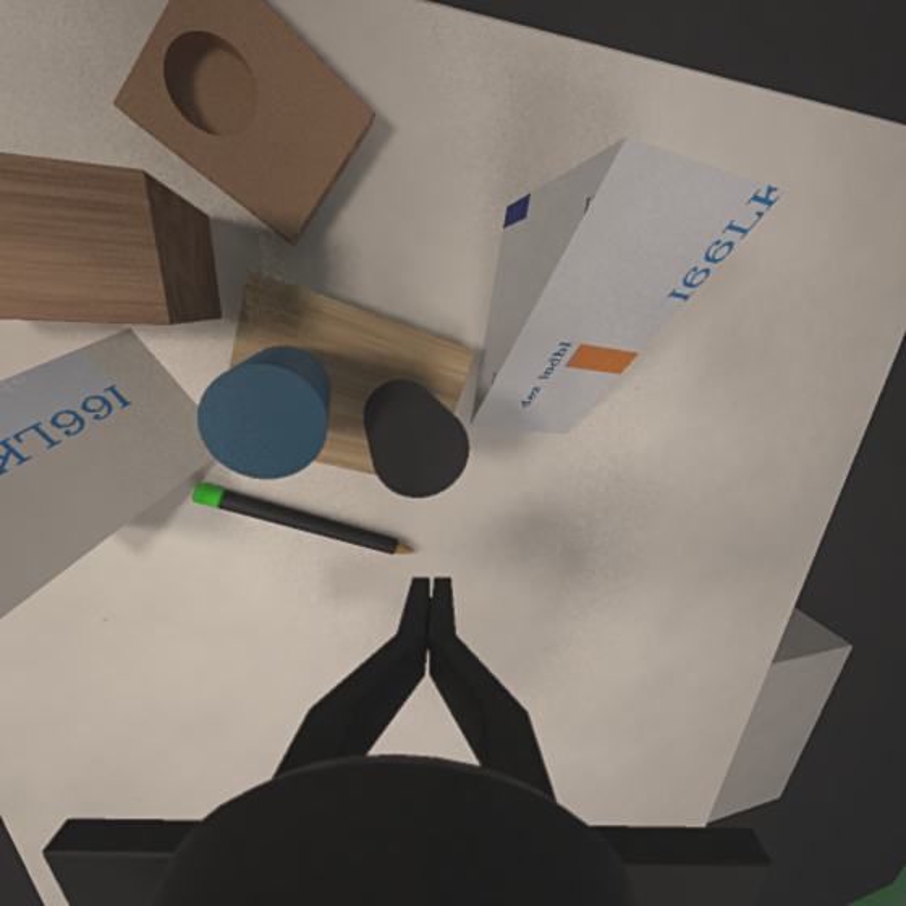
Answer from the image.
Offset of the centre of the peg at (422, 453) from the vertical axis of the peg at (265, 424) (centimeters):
5
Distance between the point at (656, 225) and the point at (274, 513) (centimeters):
21
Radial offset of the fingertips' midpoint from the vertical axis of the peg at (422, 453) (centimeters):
6
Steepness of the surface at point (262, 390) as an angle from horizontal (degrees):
0
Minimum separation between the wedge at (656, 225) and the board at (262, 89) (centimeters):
7
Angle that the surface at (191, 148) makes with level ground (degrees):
1
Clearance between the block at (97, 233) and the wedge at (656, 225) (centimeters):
12
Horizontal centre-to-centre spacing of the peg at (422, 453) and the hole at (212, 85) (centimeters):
14
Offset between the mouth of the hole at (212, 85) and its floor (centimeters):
1
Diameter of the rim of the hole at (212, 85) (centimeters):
3
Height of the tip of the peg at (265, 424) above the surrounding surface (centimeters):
6
